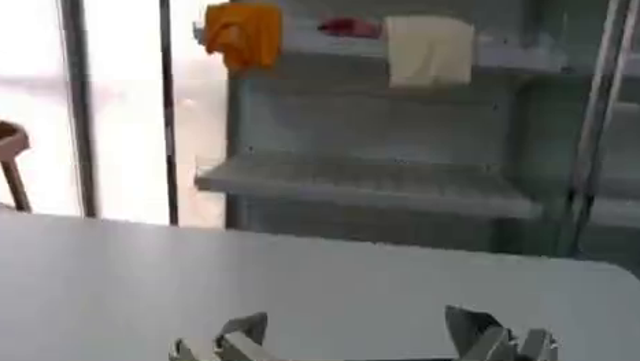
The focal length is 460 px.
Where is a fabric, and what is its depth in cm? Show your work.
Position in the image: (431, 41)
Opposite edges: (388, 52), (472, 52)
Apparent span = 472 − 388 = 84 px
Physical span ≈ 19.5 cm
Distance = focal length × physical span / apparent span = 460 × 19.5 / 84 = 106.8 cm
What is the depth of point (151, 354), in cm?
36.5
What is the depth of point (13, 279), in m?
0.467
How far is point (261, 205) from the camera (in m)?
1.565
